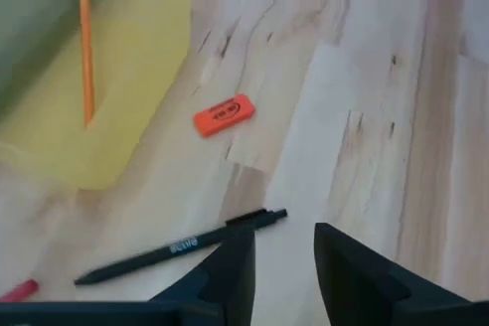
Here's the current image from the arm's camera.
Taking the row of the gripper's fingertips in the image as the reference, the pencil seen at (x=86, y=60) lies above it.
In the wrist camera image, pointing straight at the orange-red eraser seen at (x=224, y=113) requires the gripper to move up.
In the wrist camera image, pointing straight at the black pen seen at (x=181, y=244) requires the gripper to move down.
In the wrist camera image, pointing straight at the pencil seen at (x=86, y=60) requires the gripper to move up.
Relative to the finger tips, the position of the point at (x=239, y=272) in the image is lower.
